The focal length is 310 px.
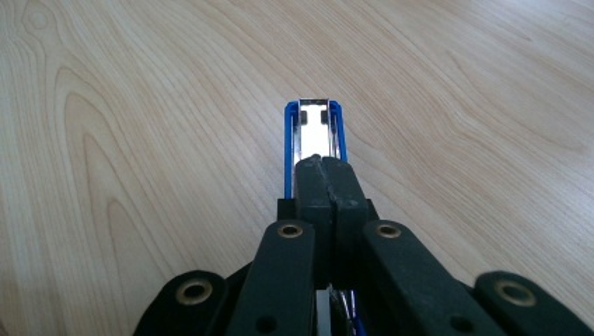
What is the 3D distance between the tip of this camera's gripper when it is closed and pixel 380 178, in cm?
5.7

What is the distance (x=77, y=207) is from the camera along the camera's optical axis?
0.494 feet

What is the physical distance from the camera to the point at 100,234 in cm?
14.3

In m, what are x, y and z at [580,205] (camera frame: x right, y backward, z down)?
(0.140, -0.149, 0.018)

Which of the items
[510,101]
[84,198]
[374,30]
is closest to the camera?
[84,198]

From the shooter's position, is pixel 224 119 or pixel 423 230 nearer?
pixel 423 230

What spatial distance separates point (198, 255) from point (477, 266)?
125 millimetres

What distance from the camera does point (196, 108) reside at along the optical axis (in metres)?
0.183

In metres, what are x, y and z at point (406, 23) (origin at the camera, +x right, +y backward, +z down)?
(0.082, -0.225, -0.107)

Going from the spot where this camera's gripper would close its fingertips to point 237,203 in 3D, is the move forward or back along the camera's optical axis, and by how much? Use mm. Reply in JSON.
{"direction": "forward", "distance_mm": 39}

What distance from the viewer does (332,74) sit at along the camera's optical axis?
19.7 cm

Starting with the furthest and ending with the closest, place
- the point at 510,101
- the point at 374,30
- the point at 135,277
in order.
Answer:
the point at 374,30
the point at 510,101
the point at 135,277

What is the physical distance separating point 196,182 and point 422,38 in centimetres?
18.2

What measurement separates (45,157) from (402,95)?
20.9cm

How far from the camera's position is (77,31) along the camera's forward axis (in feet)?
0.734

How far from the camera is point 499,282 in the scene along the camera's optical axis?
0.056 meters

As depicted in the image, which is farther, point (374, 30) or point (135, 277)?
point (374, 30)

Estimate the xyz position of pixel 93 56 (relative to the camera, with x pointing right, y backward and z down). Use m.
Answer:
(-0.141, -0.209, -0.077)

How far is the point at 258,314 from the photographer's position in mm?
49

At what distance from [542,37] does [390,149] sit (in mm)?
157

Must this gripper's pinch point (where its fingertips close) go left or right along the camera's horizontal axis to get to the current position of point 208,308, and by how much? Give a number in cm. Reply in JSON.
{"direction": "left", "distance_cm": 2.4}

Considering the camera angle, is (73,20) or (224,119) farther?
(73,20)

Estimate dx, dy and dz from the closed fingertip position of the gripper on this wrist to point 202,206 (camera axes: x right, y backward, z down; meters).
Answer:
(-0.055, -0.038, 0.013)

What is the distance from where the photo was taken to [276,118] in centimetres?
17.9

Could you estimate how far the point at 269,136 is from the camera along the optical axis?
0.565 feet

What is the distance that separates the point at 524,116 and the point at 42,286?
0.861 feet

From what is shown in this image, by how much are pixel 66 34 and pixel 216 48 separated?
0.377 ft
